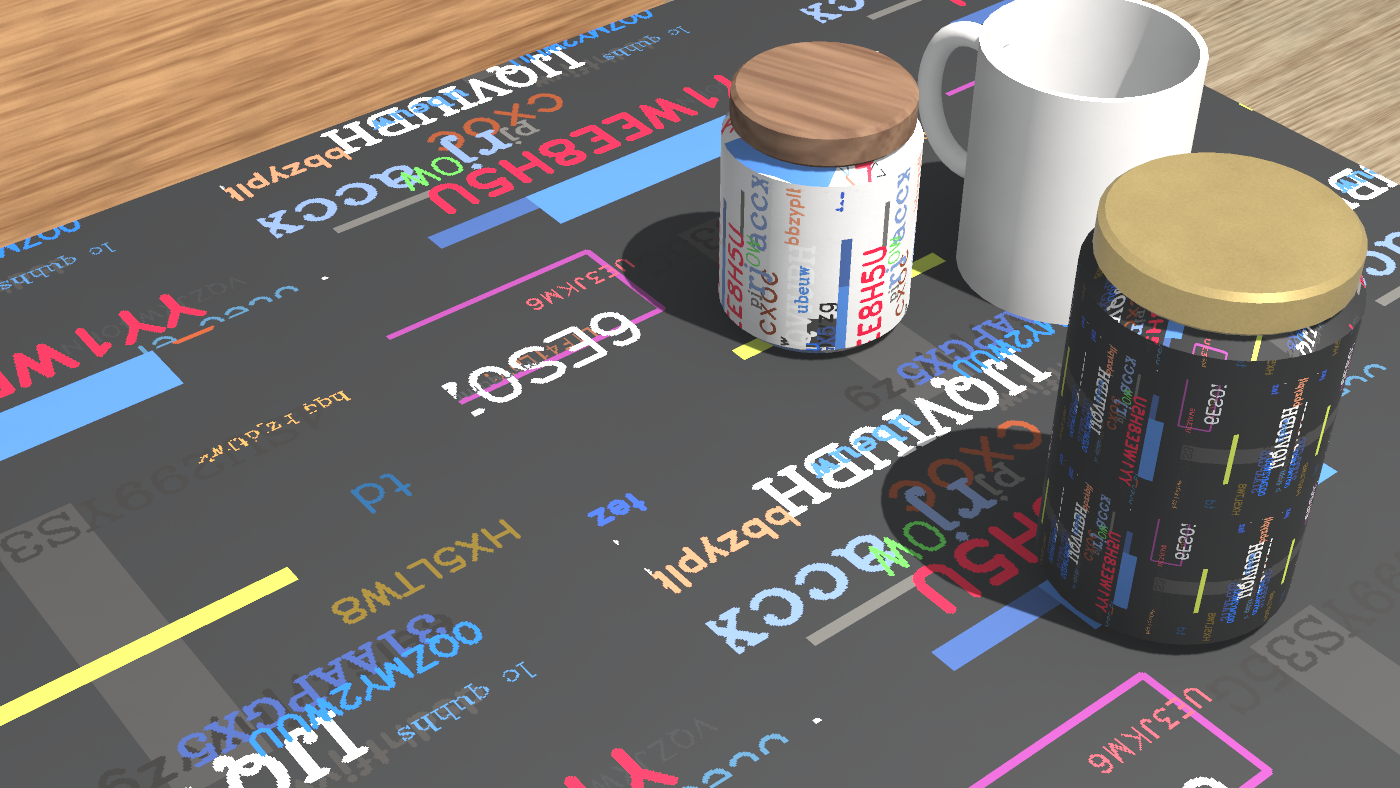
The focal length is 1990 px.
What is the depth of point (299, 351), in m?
0.767
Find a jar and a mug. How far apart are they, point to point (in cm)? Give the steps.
Jar: pixel (819, 196), depth ~ 71.6 cm
Mug: pixel (1055, 136), depth ~ 73.3 cm
Offset in the image plane ~ 9.1 cm
Depth offset = 73.3 - 71.6 = 1.7 cm
Straight-line distance = sqrt(offset in the image plane**2 + depth offset**2) = sqrt(9.1**2 + 1.7**2) = 9.3 cm
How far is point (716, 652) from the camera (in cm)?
64.4
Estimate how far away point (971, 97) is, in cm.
92.0
